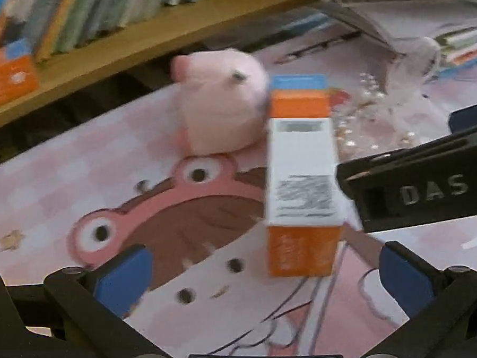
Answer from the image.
Prompt: Do you know how wide the pink plush toy is?
Response: 69 mm

